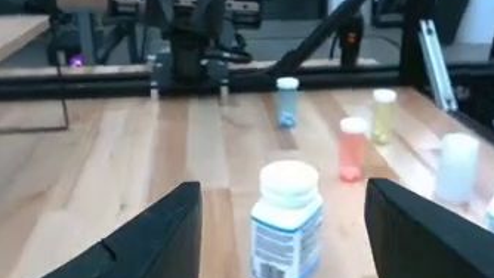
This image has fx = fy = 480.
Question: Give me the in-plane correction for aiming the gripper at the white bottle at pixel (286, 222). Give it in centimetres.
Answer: Right by 2.1 cm and down by 11.7 cm

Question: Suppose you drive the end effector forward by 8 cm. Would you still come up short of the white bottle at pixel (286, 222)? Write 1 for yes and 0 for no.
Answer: 1

